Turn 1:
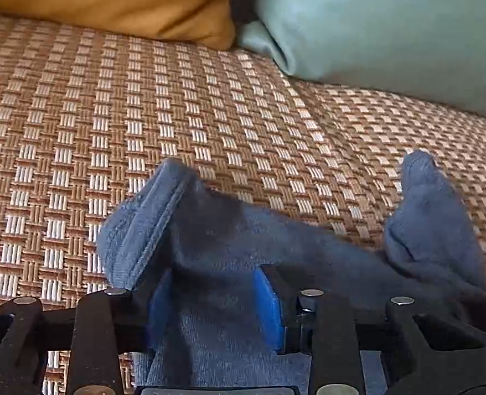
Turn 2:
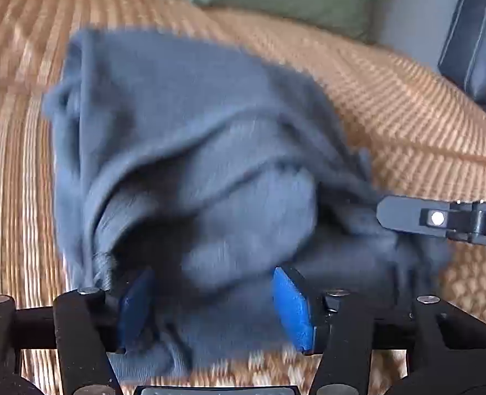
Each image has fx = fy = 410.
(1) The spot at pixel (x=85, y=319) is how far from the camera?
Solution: 8.4 cm
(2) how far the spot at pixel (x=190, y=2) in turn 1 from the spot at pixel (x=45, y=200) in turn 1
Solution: 18.7 cm
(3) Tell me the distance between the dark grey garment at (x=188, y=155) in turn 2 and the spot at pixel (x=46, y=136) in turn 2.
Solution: 13.8 cm
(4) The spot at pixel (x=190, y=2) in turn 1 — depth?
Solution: 27.5 cm
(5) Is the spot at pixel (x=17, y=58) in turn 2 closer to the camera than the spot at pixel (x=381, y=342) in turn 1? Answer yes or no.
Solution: No
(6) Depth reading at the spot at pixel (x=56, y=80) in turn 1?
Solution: 21.6 cm
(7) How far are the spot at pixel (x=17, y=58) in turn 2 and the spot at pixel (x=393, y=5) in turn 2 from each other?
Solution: 85.9 cm
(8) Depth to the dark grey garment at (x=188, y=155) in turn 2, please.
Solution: 17.3 cm
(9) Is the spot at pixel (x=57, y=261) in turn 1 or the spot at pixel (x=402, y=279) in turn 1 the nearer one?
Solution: The spot at pixel (x=57, y=261) in turn 1
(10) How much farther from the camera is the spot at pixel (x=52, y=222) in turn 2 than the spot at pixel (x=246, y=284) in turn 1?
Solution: 4.9 cm
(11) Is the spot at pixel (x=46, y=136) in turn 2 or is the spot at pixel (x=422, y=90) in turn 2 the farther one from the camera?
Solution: The spot at pixel (x=422, y=90) in turn 2
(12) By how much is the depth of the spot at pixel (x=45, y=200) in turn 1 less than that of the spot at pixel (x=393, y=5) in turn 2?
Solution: 70.4 cm
